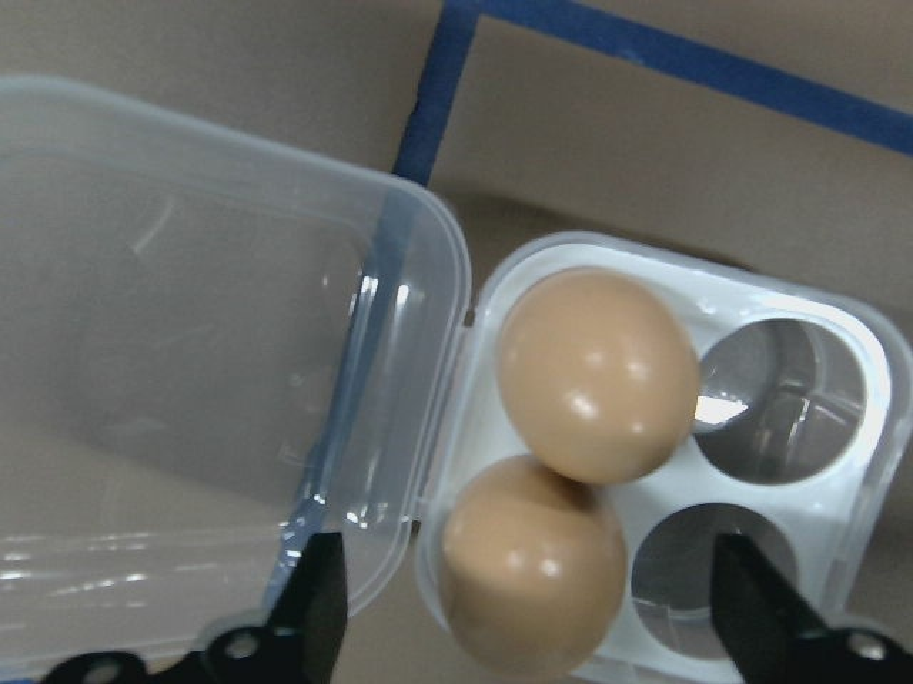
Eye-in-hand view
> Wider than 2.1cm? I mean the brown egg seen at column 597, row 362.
yep
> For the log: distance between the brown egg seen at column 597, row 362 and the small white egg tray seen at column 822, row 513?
about 7.8cm
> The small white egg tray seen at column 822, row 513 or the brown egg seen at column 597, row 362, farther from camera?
the small white egg tray
